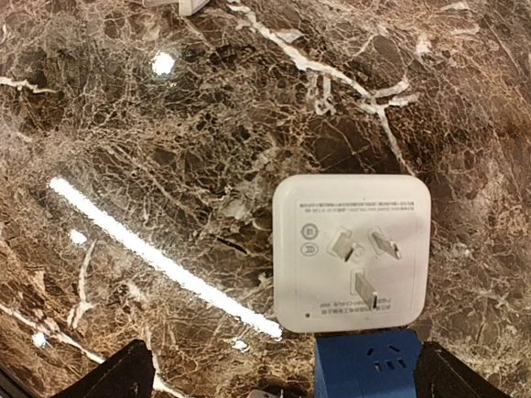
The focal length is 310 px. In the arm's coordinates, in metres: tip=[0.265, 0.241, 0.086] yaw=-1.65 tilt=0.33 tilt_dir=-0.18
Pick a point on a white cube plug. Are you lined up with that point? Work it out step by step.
White cube plug: pixel (352, 253)
Going straight down, the gripper lands at: (281, 284)
Error right in the image: about 0.022 m
Error up in the image: about 0.034 m
Image right, in the arm's axes = (cos(yaw), sin(yaw)) = (cos(-1.65), sin(-1.65)) = (-0.079, -0.997)
Image up, in the arm's axes = (-sin(yaw), cos(yaw)) = (0.997, -0.079)
Move = error right * image right + error up * image up = 0.022 * (-0.079, -0.997) + 0.034 * (0.997, -0.079) = (0.032, -0.025) m
Goal = tip + move = (0.265, 0.241) + (0.032, -0.025) = (0.297, 0.216) m
Distance to move = sqrt(0.032^2 + (-0.025)^2) = 0.041 m
Lined up (within 0.02 m)? 0.041 >= 0.02, so no
